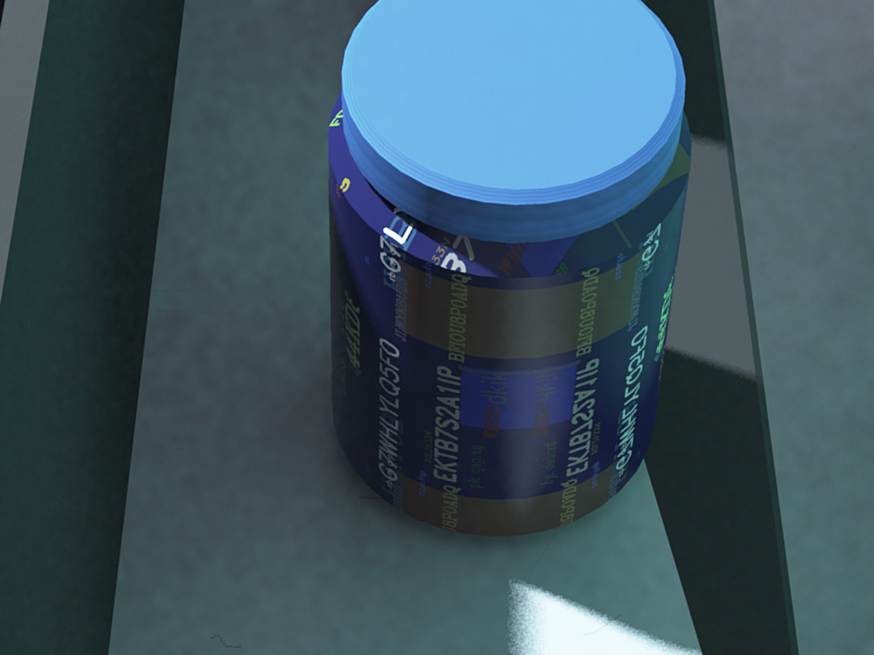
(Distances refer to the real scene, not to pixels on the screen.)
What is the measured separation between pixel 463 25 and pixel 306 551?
0.416 ft

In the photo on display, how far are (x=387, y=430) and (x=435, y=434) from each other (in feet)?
0.045

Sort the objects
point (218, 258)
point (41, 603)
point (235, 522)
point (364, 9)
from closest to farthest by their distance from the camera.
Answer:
point (41, 603) → point (235, 522) → point (218, 258) → point (364, 9)

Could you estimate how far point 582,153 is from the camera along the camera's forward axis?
0.515 meters

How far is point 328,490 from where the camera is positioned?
60.3 centimetres

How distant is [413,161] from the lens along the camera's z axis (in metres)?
0.513

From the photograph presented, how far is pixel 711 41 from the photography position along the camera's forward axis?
0.696 metres

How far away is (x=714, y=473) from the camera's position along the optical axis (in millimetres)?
610

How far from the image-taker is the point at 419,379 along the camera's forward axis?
1.816 feet

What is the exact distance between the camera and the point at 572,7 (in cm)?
54.0

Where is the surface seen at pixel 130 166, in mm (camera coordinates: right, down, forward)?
(-66, -35, 588)

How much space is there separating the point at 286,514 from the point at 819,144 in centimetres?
118.3

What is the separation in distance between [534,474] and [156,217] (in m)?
0.128

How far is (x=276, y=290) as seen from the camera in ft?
2.097

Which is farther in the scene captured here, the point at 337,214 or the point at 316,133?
the point at 316,133

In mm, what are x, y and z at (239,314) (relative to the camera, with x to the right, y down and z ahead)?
(-46, -3, 635)

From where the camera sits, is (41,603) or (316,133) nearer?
(41,603)
